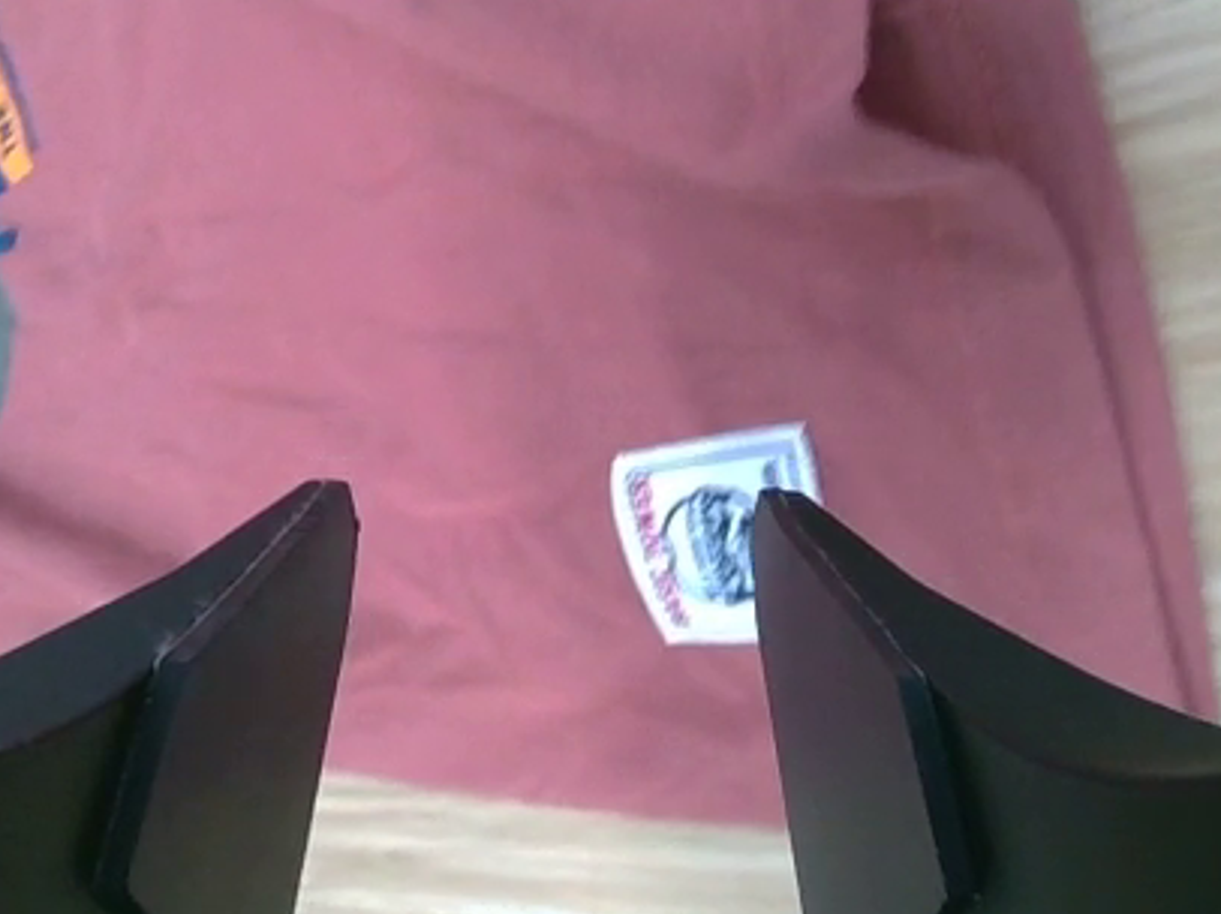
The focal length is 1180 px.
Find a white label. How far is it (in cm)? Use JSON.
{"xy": [687, 497], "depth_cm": 22.6}
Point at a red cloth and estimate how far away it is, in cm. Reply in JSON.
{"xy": [371, 40], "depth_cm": 24.5}
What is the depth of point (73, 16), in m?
0.291
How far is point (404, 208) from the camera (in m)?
0.249
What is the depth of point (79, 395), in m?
0.319
